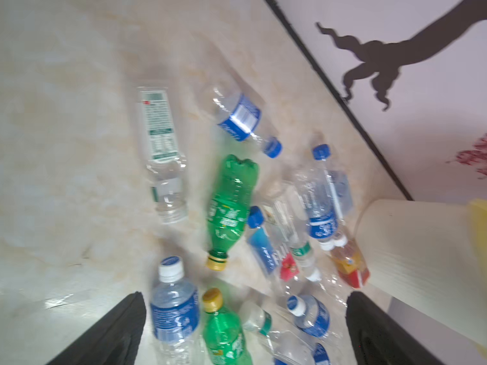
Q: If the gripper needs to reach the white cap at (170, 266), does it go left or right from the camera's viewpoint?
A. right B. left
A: B.
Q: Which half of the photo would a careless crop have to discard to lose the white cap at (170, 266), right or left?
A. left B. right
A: A.
